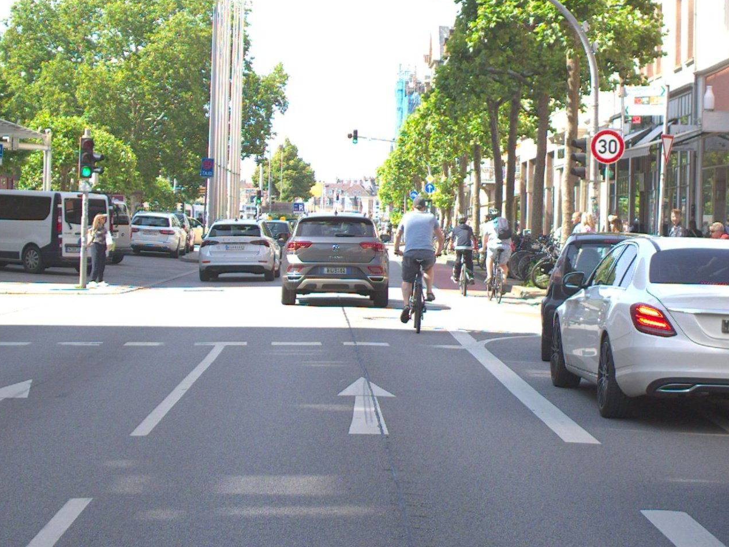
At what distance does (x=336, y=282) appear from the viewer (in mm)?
31784

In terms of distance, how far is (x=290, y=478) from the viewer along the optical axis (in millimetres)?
11217

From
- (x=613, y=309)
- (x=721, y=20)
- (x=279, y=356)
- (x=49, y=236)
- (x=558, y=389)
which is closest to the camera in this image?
(x=613, y=309)

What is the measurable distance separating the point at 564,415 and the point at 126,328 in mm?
11323

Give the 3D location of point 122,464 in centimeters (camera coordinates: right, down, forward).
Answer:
(-147, 115, 1203)

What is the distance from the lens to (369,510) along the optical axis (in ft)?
33.0

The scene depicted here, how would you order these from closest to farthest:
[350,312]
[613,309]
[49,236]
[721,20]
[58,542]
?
1. [58,542]
2. [613,309]
3. [350,312]
4. [49,236]
5. [721,20]

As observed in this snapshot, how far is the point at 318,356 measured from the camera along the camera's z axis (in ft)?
69.6

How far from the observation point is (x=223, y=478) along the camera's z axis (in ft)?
37.2

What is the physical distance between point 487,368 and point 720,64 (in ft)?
115

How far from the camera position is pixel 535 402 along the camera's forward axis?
54.6 feet

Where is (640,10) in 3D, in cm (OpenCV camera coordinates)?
(576, -544, 4122)

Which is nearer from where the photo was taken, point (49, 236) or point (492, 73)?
point (49, 236)

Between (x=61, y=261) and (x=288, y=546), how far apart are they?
37970 millimetres

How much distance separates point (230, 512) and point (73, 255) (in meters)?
36.7

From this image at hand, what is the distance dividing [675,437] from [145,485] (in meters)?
4.91

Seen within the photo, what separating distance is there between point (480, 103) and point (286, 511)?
54.0 meters

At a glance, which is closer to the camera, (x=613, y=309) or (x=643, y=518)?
(x=643, y=518)

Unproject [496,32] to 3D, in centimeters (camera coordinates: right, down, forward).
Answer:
(282, -514, 4231)

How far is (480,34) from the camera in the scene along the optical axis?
171 ft

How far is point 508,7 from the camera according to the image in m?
42.1

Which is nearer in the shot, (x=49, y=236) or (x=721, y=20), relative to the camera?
(x=49, y=236)

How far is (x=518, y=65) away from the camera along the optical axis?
168 feet
